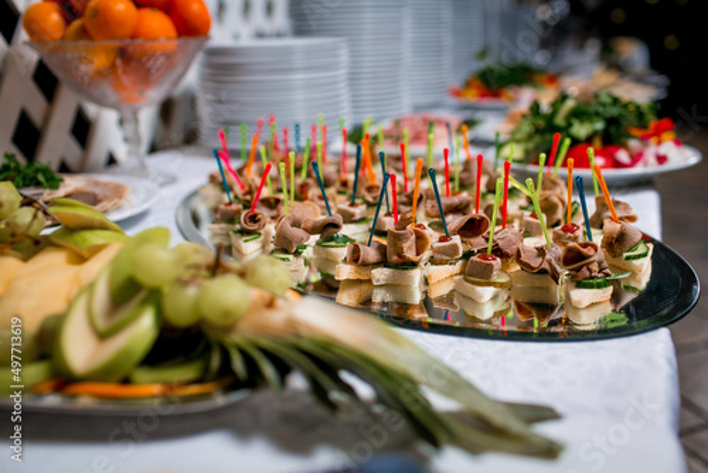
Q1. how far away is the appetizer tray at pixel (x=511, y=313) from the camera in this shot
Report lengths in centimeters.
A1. 72.5 cm

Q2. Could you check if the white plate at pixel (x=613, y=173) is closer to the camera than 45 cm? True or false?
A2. false

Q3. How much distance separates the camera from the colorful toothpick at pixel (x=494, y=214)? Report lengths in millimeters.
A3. 741 mm

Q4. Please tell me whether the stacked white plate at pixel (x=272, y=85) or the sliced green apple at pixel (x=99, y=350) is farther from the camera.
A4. the stacked white plate

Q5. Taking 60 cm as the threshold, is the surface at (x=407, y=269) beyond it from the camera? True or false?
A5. true

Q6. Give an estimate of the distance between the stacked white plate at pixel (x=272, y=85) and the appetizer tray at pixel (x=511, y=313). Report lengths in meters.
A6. 0.645 m

